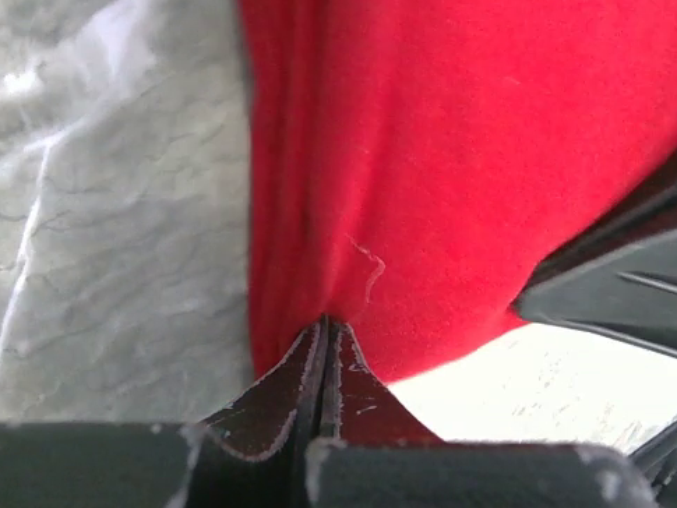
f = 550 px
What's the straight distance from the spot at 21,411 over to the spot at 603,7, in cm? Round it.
From the spot at 21,411 to the spot at 603,7 it is 18 cm.
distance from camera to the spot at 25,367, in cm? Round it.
The image puts the spot at 25,367 at a depth of 11 cm.
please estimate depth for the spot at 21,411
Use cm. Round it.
The range from the camera to the spot at 21,411 is 12 cm.
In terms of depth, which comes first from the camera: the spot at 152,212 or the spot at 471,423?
Depth-wise, of the spot at 152,212 and the spot at 471,423, the nearer is the spot at 152,212.
